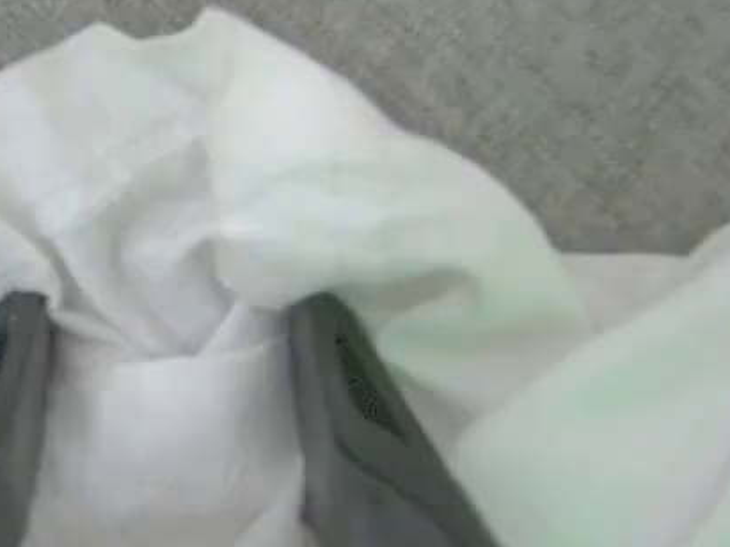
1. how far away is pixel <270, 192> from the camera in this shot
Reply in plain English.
3.6 inches from the camera.
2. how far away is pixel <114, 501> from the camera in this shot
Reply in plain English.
3.7 inches from the camera.
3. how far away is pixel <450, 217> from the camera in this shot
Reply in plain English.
3.9 inches from the camera.
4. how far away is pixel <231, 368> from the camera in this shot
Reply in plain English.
3.7 inches from the camera.
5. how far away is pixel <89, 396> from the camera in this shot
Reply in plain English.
3.6 inches from the camera.
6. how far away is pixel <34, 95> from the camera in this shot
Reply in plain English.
3.4 inches from the camera.
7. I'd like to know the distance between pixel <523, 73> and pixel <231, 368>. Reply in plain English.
They're about 1.9 inches apart.
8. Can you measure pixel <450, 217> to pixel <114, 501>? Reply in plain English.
approx 1.9 inches
